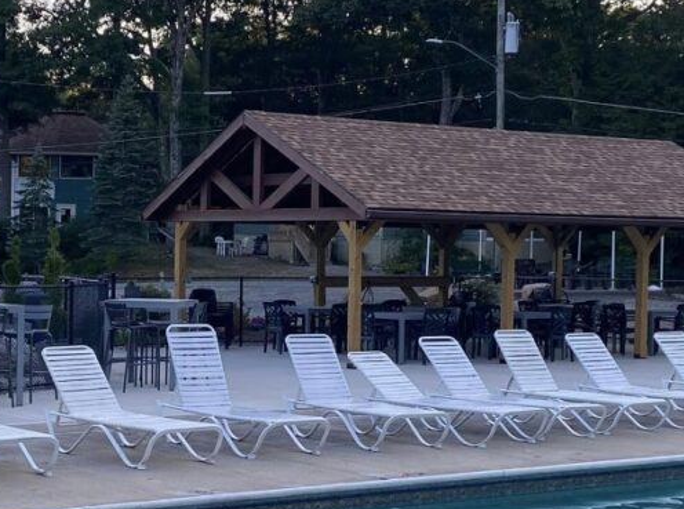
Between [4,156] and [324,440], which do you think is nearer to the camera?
[324,440]

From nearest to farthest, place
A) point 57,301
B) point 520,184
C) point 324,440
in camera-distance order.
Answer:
point 324,440 → point 57,301 → point 520,184

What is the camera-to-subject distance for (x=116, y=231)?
5045 centimetres

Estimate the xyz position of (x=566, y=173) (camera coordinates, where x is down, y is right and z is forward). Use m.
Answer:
(-1.41, 3.87, 24.98)

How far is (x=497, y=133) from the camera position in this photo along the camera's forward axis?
26.0 meters

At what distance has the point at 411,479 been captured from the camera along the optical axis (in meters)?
11.3

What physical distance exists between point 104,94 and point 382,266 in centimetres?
1353

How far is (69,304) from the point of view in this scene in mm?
17408

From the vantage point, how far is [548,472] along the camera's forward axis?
39.8 feet

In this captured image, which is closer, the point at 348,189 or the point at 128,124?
the point at 348,189

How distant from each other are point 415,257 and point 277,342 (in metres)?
26.3

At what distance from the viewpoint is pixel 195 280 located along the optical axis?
36117 millimetres

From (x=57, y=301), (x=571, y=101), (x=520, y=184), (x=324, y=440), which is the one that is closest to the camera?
(x=324, y=440)

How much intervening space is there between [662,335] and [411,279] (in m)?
8.54

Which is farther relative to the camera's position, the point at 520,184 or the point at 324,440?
the point at 520,184

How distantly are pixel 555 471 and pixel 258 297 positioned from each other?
28747mm

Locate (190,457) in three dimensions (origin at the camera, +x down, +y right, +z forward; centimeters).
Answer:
(174, -130, 1208)

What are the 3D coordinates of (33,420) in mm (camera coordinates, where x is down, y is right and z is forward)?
(1622, -3016, 13651)

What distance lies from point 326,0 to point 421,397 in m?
39.2

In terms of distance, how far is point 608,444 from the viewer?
539 inches

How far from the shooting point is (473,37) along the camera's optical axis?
53686 millimetres

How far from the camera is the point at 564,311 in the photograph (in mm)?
23790

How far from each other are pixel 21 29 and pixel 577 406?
141ft
